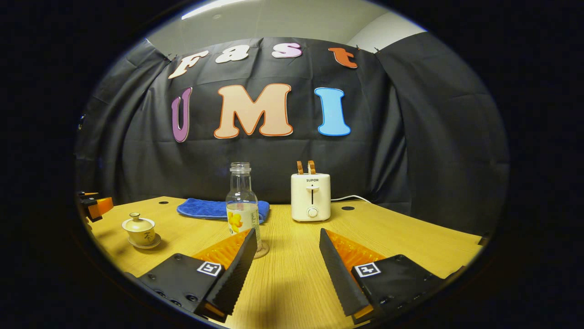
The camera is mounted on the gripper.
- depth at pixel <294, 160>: 64.5 centimetres.
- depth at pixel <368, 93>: 65.4 centimetres.
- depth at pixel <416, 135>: 55.1 centimetres.
